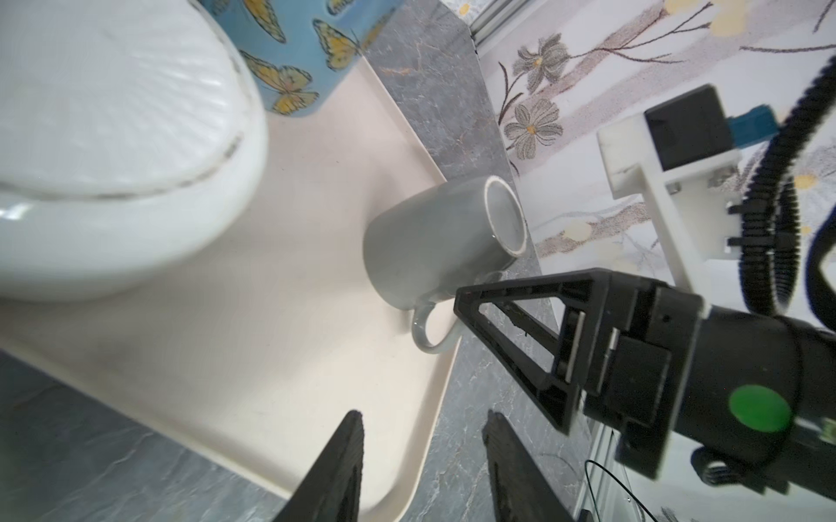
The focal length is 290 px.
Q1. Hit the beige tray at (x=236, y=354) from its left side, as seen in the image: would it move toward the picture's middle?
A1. yes

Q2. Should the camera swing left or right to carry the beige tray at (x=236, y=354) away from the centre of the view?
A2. right

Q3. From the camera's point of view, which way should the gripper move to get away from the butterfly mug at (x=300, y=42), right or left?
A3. right

